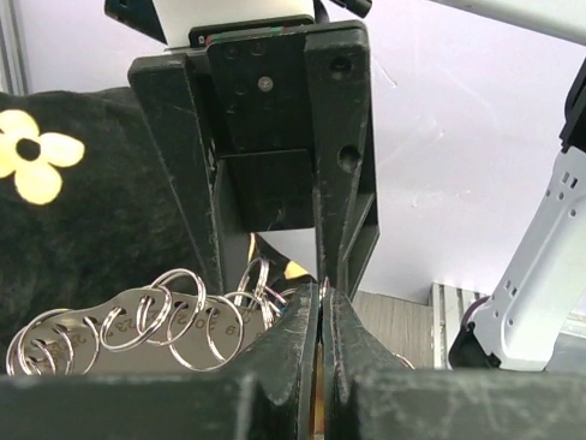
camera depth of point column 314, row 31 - 16.9 centimeters
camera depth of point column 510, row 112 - 64.2 centimeters
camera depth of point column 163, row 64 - 17.1 centimeters
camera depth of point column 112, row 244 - 51.9 centimeters
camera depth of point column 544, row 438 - 3.0 centimeters
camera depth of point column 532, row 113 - 63.6 centimeters
